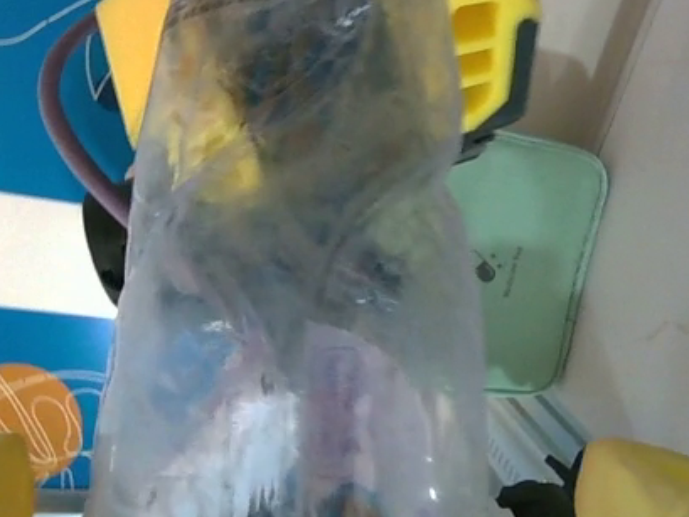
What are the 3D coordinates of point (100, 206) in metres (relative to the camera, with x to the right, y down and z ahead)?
(-0.098, -0.021, 0.258)

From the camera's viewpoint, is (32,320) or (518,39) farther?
(32,320)

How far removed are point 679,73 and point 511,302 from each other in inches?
10.28

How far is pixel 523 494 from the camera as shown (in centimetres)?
54.2

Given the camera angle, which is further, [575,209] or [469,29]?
[575,209]

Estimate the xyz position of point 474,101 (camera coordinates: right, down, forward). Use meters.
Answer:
(0.031, -0.038, 0.162)

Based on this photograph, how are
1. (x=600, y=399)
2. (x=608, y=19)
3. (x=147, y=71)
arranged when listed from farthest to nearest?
1. (x=608, y=19)
2. (x=600, y=399)
3. (x=147, y=71)

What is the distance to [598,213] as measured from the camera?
0.68 meters

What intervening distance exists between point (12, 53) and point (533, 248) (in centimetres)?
51.8

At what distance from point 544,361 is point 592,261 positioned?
0.367ft

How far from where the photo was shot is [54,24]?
56.1 centimetres

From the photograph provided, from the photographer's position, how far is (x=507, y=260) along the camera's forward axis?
2.139 feet

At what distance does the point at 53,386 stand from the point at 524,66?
2.245 ft

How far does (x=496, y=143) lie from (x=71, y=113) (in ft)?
1.30

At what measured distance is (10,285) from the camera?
0.65m

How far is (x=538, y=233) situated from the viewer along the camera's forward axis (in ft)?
2.15

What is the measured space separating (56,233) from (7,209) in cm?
5.1

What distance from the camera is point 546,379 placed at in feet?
2.30

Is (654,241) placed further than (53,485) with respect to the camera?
No

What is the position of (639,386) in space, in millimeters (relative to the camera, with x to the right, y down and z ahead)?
(264, 114, 619)

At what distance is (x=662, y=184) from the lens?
0.62m

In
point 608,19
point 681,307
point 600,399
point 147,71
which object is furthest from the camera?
point 608,19

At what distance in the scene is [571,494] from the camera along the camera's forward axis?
1.926ft
